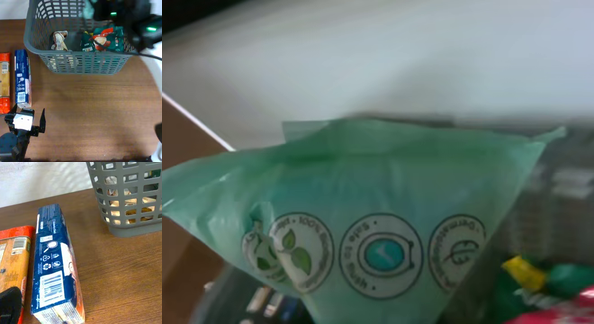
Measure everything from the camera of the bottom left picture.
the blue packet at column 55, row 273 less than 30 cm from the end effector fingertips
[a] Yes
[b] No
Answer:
[a] Yes
